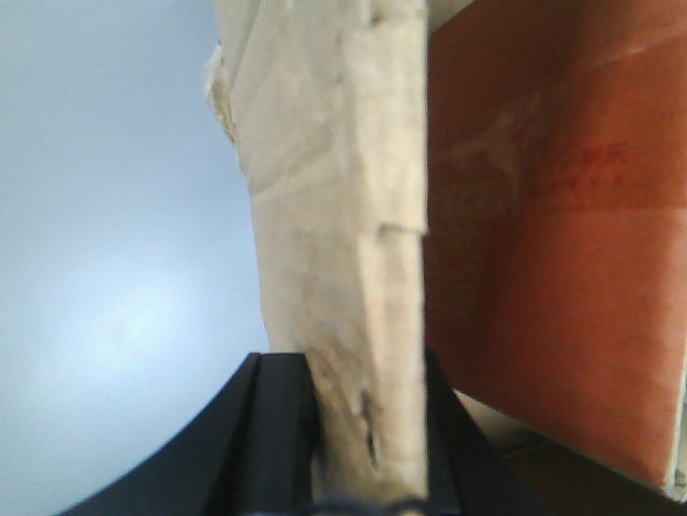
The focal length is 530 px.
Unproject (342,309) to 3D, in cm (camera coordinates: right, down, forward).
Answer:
(0.2, 1.2, 8.5)

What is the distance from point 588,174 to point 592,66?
0.086 feet

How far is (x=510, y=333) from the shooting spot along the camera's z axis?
6.13 inches

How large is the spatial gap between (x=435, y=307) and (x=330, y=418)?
126mm

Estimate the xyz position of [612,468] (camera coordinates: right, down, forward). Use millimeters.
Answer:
(67, 56, 127)

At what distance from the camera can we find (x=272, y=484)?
0.073m

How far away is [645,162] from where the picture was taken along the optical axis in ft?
0.380

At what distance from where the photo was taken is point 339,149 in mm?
77

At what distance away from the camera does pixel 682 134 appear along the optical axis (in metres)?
0.105

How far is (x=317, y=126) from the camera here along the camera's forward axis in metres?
0.086

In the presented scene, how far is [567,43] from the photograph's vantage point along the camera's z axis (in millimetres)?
137

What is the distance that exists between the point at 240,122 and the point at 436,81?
0.090 metres

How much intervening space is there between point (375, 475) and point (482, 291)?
0.353 feet

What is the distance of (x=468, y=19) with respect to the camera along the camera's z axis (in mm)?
196

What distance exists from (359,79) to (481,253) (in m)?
0.116

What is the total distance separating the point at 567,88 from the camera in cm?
13.7

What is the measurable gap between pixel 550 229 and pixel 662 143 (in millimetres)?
33

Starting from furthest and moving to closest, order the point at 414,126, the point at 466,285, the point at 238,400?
1. the point at 466,285
2. the point at 238,400
3. the point at 414,126

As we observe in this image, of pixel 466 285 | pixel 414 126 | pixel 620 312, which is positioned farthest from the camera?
pixel 466 285

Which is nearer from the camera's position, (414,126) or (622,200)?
(414,126)

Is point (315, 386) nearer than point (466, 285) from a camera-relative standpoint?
Yes

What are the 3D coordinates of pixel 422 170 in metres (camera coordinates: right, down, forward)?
(0.012, -0.008, 0.068)

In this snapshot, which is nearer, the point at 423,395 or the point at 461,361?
the point at 423,395
